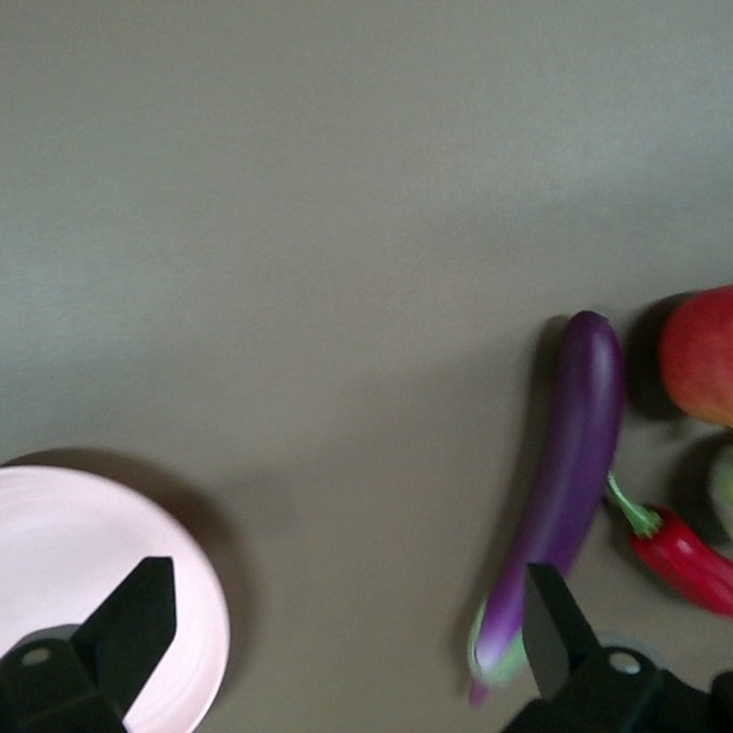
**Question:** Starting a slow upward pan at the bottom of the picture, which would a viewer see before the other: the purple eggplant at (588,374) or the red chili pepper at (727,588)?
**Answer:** the red chili pepper

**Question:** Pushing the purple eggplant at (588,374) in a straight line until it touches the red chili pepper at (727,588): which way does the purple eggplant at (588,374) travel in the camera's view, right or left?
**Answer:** right

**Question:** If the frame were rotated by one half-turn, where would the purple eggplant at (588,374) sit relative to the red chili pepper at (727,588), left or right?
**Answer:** right

